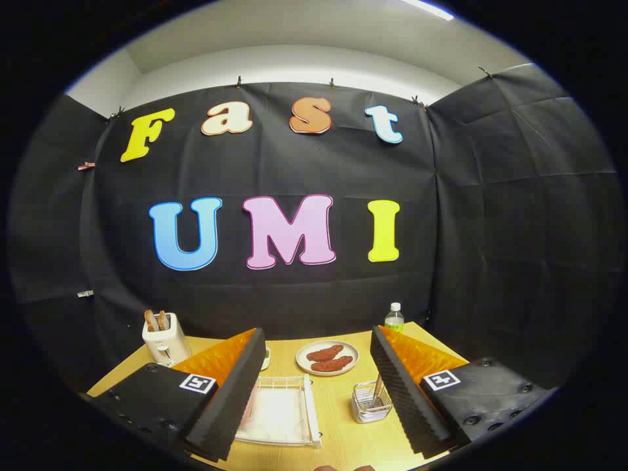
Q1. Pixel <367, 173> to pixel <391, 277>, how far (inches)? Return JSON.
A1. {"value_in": 21.3}

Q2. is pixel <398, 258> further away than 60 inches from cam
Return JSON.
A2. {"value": false}

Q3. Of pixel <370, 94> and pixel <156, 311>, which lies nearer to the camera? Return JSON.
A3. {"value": "pixel <156, 311>"}

